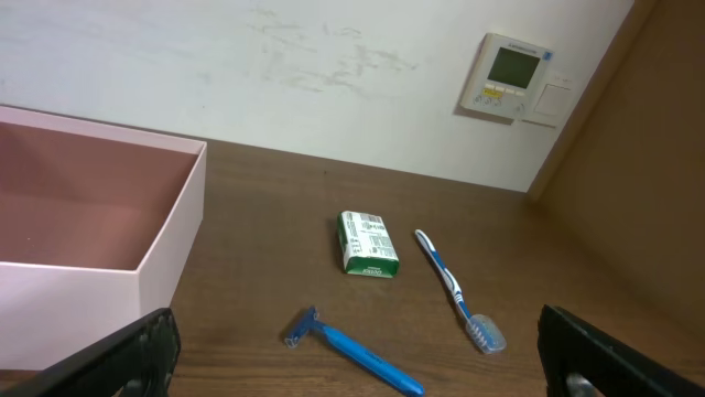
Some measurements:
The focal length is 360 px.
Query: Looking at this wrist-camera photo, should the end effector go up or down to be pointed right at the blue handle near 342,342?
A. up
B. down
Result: B
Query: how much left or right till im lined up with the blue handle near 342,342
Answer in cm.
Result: left: 0.7 centimeters
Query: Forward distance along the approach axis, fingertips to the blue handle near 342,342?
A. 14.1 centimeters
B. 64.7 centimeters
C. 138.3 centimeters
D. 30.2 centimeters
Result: A
